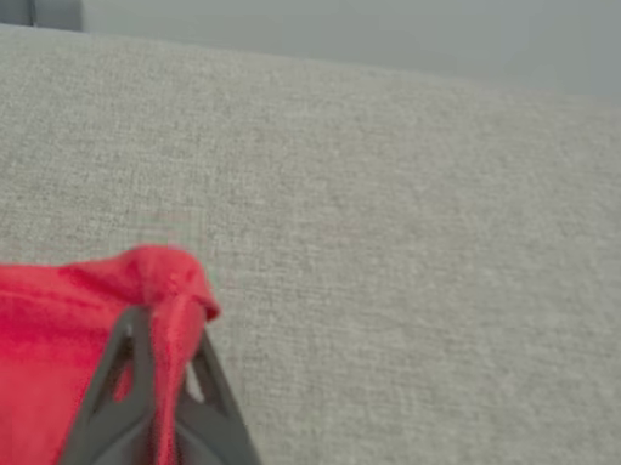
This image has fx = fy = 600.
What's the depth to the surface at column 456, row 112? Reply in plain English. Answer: The estimated depth of the surface at column 456, row 112 from the camera is 24.8 cm.
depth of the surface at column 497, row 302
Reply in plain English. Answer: Seen from the camera, the surface at column 497, row 302 lies at a depth of 17.4 cm.
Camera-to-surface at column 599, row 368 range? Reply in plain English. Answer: The range from the camera to the surface at column 599, row 368 is 16.7 cm.
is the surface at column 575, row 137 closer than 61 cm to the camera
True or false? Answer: true
